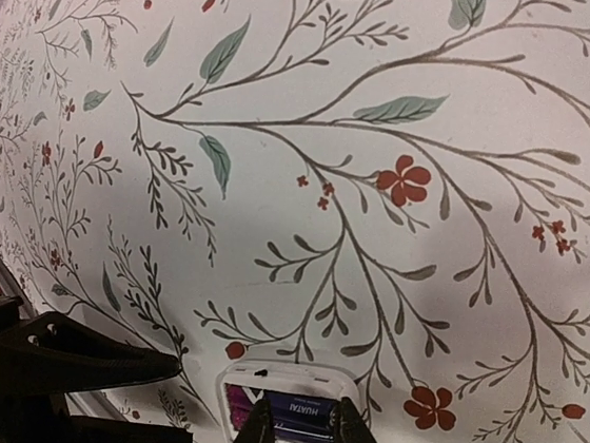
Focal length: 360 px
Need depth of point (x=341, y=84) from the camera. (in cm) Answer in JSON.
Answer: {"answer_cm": 11.1}
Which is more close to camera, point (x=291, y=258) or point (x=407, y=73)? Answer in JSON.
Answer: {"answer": "point (x=407, y=73)"}
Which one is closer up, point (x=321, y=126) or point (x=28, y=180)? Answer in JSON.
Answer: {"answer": "point (x=321, y=126)"}
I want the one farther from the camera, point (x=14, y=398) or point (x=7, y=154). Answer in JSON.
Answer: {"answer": "point (x=7, y=154)"}
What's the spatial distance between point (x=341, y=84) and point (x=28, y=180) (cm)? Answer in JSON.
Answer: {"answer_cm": 26.5}
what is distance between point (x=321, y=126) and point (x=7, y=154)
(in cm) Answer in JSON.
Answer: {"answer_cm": 33.0}
